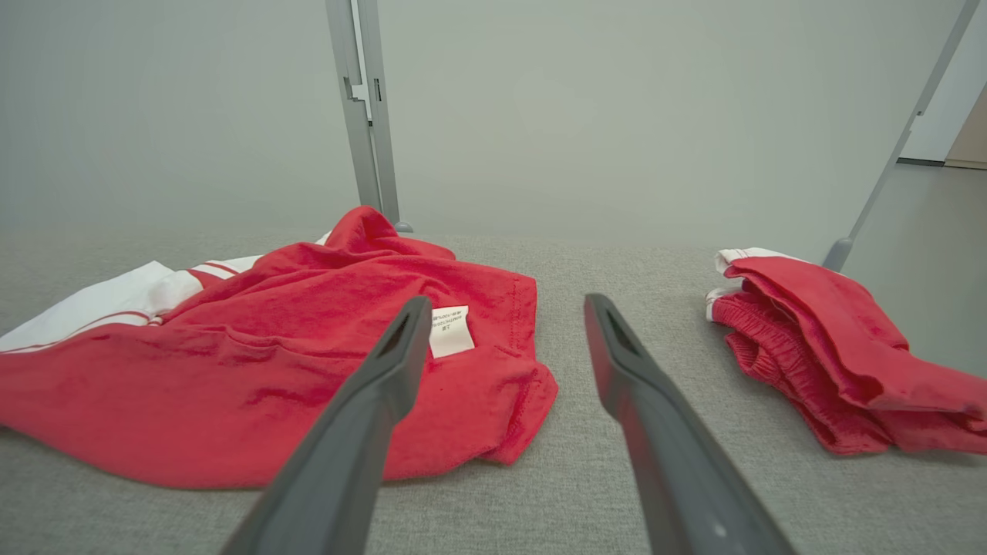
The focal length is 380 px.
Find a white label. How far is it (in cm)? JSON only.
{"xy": [450, 340], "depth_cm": 22.4}
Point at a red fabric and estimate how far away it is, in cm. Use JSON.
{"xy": [183, 401], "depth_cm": 19.9}
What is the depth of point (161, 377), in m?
0.203
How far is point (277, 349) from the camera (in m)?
0.204
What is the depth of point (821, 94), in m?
0.634
